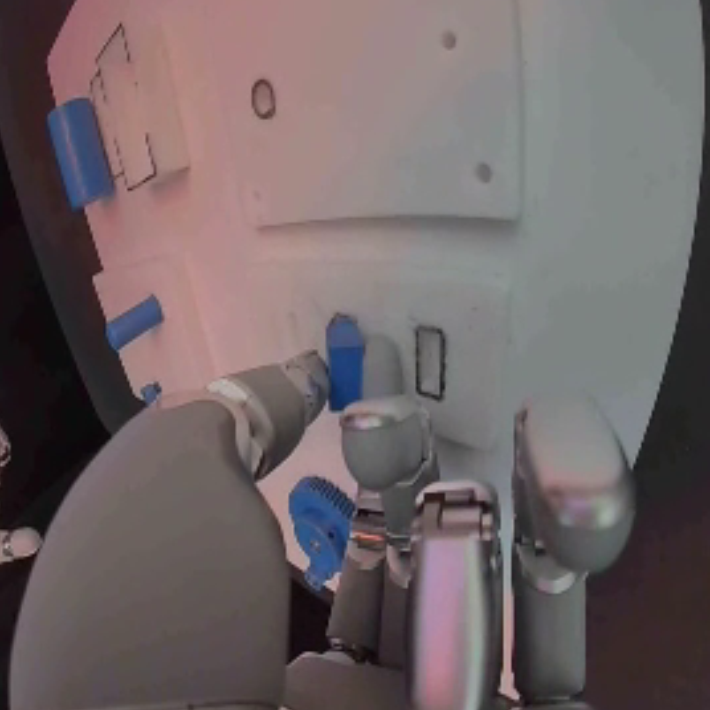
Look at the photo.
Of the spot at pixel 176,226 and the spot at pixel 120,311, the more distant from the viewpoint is the spot at pixel 120,311.
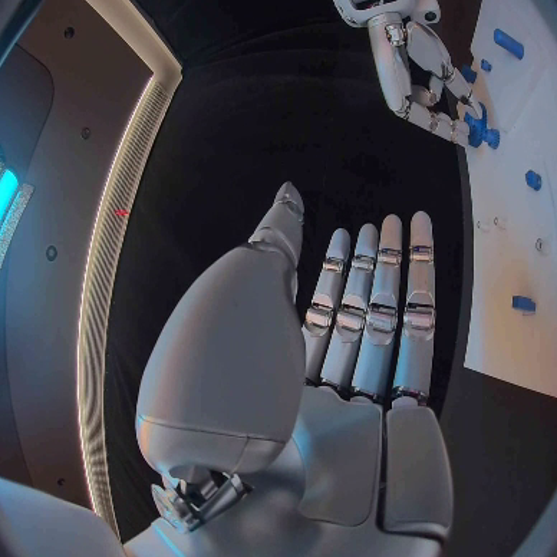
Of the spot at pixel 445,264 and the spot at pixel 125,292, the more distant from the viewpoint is the spot at pixel 125,292.
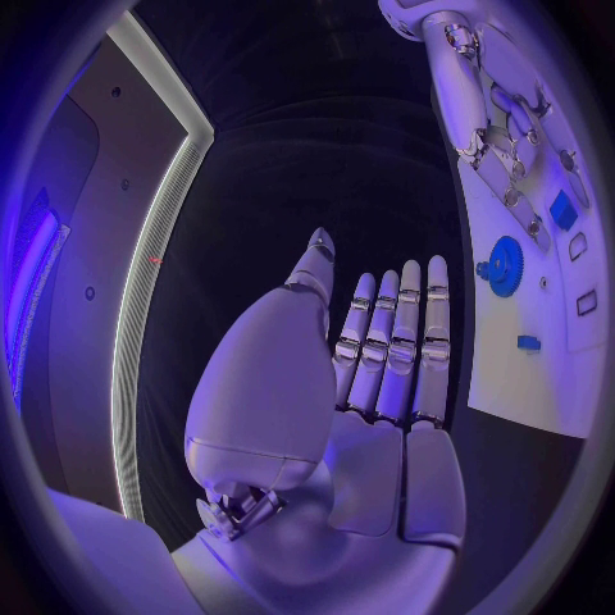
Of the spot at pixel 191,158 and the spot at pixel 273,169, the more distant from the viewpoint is the spot at pixel 191,158.
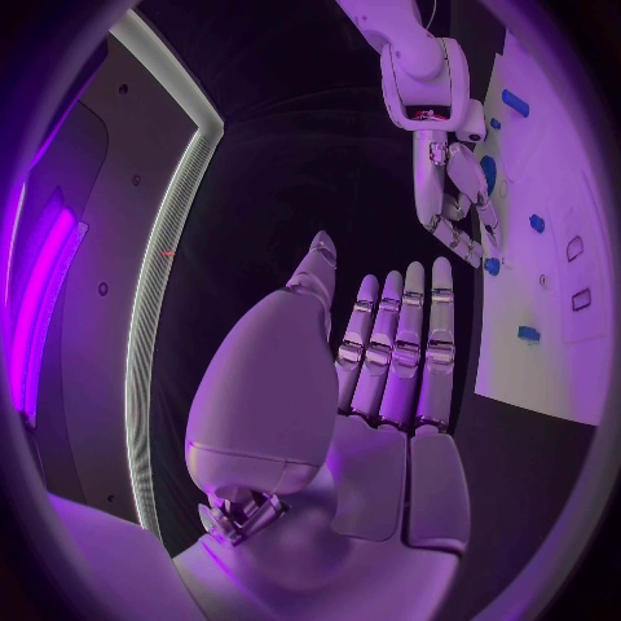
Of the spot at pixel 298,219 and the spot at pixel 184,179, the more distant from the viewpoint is the spot at pixel 184,179.
